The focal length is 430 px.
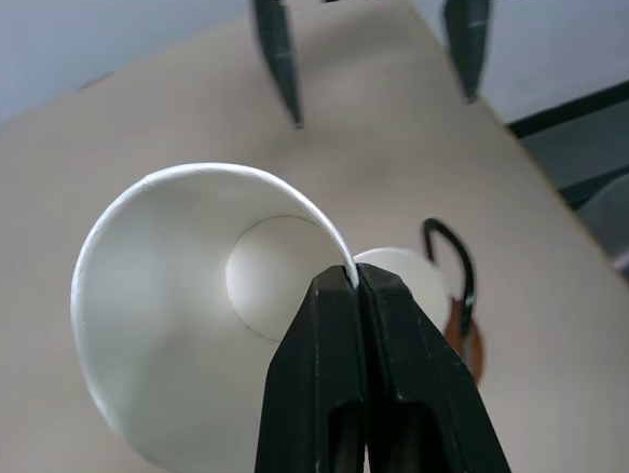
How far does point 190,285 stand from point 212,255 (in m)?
0.013

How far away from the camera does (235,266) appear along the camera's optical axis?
0.158 m

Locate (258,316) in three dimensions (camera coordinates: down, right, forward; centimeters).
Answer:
(3.0, -2.1, 16.0)

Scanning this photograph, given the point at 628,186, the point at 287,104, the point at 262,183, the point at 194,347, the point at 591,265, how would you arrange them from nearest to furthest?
1. the point at 262,183
2. the point at 194,347
3. the point at 287,104
4. the point at 591,265
5. the point at 628,186

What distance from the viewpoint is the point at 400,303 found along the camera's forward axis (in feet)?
0.243

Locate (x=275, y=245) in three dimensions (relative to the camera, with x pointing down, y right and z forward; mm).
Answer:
(3, -14, 155)

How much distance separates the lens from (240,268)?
0.158 m

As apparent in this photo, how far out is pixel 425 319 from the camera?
0.072 metres

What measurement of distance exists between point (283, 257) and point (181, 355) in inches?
1.94

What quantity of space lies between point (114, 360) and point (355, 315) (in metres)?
0.065

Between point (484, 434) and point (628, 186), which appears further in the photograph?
point (628, 186)

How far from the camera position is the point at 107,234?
9.7 cm

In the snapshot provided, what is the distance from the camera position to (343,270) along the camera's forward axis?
0.092m

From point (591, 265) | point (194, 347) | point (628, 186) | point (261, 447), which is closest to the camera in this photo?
point (261, 447)

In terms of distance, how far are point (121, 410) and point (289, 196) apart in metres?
0.063

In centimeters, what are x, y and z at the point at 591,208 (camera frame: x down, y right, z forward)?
(-3.0, 30.2, 46.7)

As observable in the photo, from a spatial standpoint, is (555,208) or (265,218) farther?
(555,208)

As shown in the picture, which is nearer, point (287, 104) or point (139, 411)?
point (139, 411)

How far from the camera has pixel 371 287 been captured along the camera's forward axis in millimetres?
79

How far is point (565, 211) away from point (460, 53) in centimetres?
22.2

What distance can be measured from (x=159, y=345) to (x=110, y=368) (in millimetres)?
21

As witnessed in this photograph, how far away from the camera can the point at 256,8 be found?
19.4 cm

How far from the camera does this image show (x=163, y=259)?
12.3 centimetres
